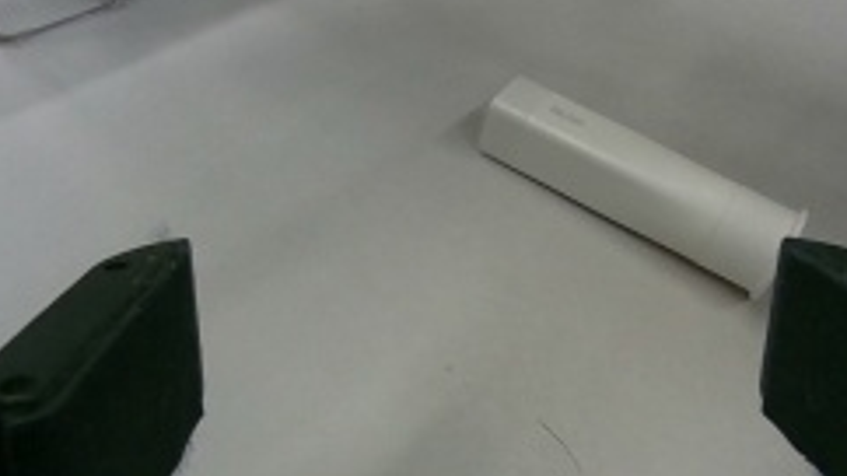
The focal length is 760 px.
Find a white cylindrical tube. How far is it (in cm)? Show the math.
Pixel: (694, 211)
Edge pixels: (617, 219), (656, 145)
Size in pixels = sqrt((656 - 617)^2 + (219 - 145)^2) = 84 px
Real size: about 2.3 cm
Distance = focal length * real size / size in pixels = 760 * 2.3 / 84 = 20.8 cm
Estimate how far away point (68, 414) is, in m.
0.065
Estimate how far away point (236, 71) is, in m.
0.237
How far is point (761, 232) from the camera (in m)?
0.193
